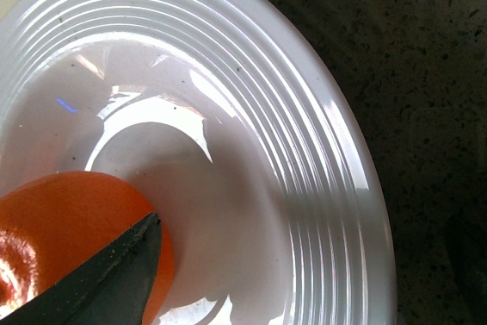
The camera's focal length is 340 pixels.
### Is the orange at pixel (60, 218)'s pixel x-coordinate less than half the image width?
yes

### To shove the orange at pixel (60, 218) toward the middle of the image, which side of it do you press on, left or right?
left

